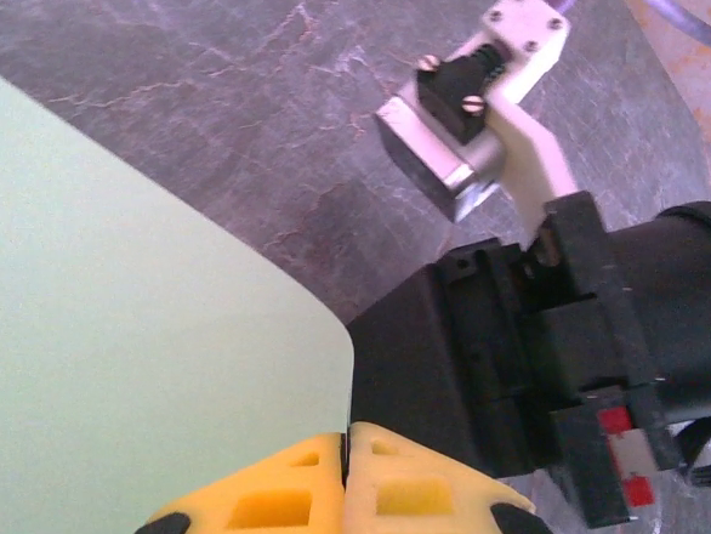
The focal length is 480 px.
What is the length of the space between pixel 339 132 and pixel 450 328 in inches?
4.59

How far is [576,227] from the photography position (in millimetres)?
105

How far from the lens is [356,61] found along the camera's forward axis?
0.231 m

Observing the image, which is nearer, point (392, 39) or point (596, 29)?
point (392, 39)

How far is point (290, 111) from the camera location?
20.1 cm

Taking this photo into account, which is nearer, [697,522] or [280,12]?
[280,12]

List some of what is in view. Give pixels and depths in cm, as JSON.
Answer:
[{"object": "smooth sheet", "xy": [113, 348], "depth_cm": 13.8}]

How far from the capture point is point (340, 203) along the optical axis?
0.200 meters

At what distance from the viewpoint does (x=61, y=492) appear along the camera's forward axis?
0.121m

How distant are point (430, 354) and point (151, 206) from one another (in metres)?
0.101

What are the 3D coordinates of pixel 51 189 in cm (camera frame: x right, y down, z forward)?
(-9.2, -2.3, 14.2)

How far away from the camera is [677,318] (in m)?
0.114

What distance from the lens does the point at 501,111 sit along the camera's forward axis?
0.138 meters

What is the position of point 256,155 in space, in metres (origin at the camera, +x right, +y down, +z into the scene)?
(-0.038, -0.043, 0.186)

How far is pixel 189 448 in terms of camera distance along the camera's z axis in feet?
0.456

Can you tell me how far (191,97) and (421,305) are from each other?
11.9 cm

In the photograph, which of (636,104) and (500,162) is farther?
(636,104)

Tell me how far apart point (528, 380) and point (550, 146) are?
0.065 meters
